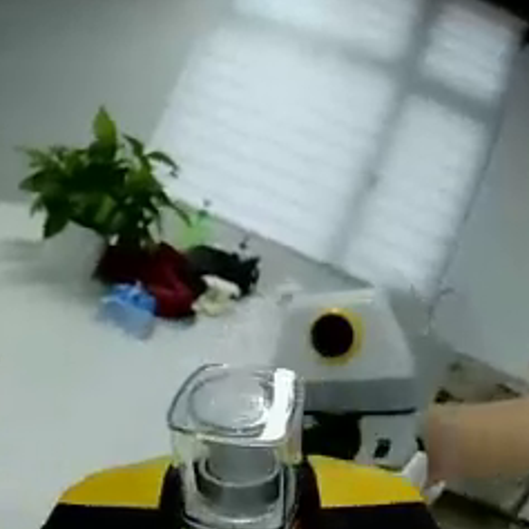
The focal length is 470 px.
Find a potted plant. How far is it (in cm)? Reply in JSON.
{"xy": [101, 188], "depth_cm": 101.8}
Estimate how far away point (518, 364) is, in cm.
205.8
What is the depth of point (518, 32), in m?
2.033
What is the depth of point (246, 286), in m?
1.643
